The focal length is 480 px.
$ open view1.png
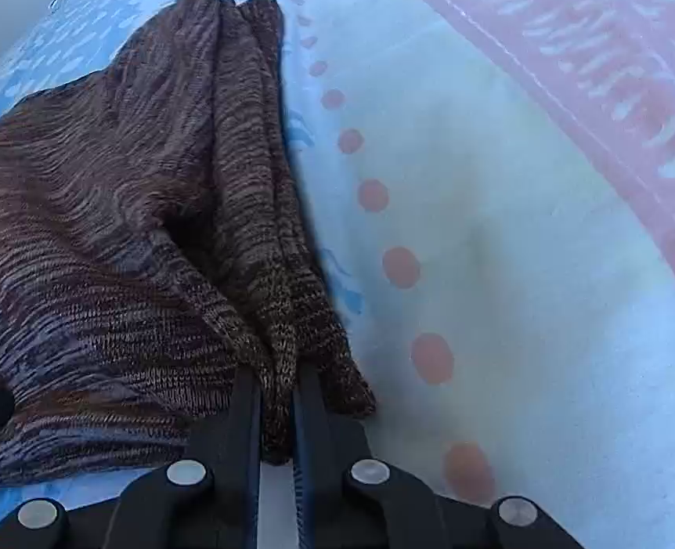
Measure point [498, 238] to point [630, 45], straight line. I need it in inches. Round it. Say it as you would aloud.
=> Four inches.
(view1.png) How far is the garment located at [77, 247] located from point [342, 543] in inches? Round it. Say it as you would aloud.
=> Six inches.
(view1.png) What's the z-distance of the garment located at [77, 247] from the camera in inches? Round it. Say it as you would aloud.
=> Six inches.
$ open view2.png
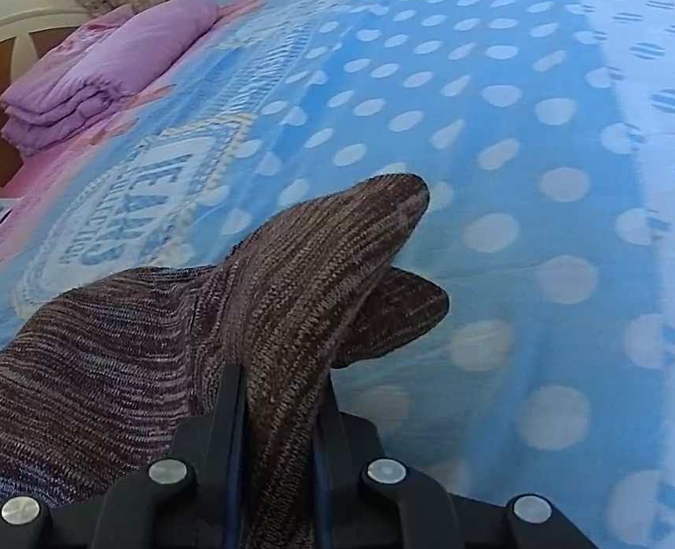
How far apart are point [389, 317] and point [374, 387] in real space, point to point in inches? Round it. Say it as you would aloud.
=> Four inches.
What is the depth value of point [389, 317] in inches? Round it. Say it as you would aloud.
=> Five inches.
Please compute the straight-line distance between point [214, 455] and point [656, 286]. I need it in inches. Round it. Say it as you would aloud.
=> Eight inches.
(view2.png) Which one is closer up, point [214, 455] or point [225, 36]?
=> Point [214, 455].
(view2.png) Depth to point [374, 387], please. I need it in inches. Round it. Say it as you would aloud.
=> Nine inches.
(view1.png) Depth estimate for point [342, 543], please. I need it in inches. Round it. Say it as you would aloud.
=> Three inches.
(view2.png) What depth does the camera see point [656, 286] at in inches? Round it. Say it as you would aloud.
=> Seven inches.
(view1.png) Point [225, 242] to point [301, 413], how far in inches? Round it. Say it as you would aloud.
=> Three inches.
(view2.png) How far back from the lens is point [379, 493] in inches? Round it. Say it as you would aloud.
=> Three inches.
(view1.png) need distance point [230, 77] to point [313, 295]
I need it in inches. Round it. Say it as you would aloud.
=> Five inches.
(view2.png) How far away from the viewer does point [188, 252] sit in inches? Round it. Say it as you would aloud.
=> Fifteen inches.
